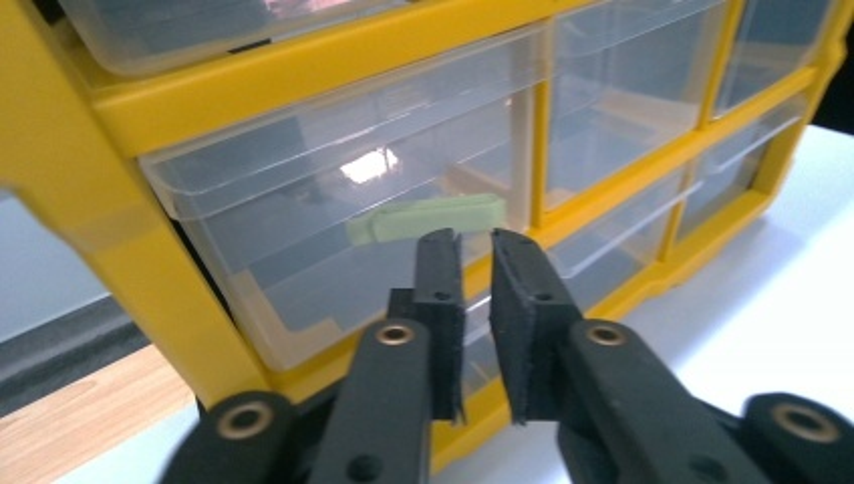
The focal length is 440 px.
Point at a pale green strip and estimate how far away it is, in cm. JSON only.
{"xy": [428, 218], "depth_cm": 13.1}
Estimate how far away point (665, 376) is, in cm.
6.3
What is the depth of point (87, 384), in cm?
32.8
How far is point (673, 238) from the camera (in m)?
0.277
